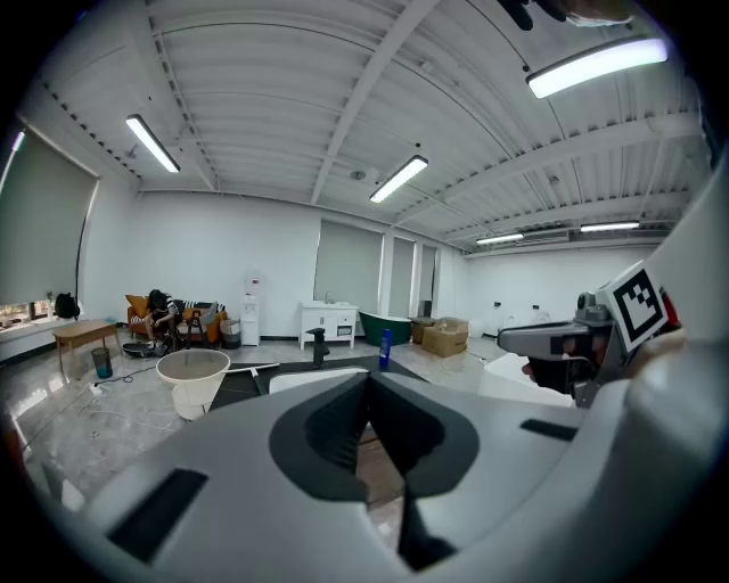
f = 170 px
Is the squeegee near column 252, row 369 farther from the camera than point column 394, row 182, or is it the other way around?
Point column 394, row 182
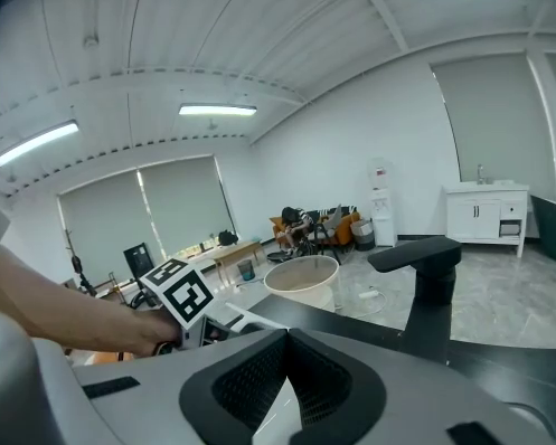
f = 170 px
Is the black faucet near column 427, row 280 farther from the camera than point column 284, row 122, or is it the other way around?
Point column 284, row 122
